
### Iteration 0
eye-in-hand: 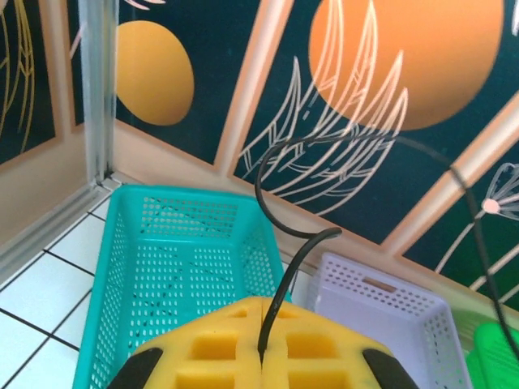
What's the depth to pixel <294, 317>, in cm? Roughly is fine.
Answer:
It's about 8 cm away.
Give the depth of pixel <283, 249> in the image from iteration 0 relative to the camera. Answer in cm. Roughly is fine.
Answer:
I'd say 67 cm.
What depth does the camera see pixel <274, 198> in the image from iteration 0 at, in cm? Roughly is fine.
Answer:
It's about 61 cm away.

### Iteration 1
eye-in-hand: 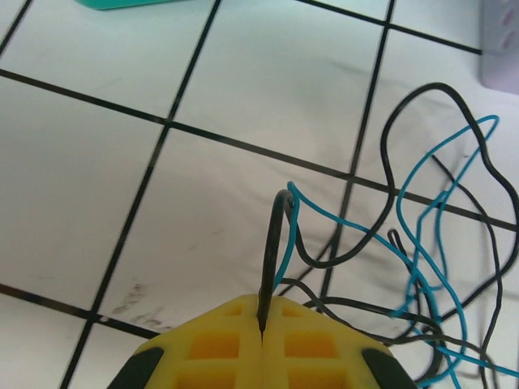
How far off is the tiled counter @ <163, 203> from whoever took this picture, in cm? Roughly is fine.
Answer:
The tiled counter @ <163, 203> sits about 16 cm away.

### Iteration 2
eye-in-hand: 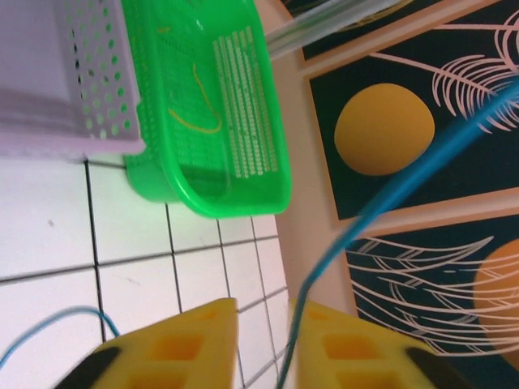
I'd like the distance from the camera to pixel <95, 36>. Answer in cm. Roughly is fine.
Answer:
The camera is 29 cm from pixel <95, 36>.
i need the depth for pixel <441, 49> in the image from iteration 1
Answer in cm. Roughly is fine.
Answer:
Estimated at 19 cm.
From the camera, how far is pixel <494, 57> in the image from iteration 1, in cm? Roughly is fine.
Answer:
Maybe 17 cm.

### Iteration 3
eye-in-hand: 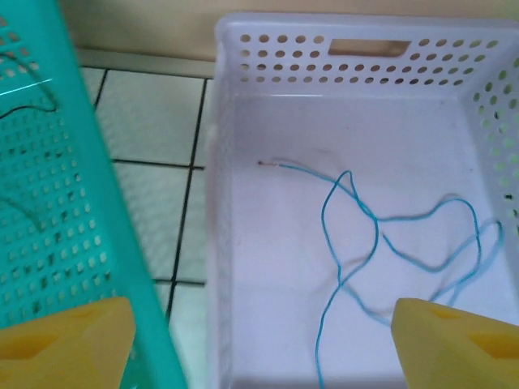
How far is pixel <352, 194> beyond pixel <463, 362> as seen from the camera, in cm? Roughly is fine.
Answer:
It's 22 cm farther away.
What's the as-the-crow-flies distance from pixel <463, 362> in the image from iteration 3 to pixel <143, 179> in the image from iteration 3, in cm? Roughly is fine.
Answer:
Somewhere around 26 cm.
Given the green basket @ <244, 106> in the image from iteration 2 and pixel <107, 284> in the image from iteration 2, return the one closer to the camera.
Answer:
Pixel <107, 284> in the image from iteration 2 is closest.
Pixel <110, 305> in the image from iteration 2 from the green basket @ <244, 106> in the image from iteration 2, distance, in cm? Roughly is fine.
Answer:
It comes to 35 cm.
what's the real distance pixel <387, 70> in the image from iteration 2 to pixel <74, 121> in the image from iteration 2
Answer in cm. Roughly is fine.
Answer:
Roughly 55 cm.
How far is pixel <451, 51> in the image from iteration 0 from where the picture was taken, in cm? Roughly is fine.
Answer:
It's about 39 cm away.
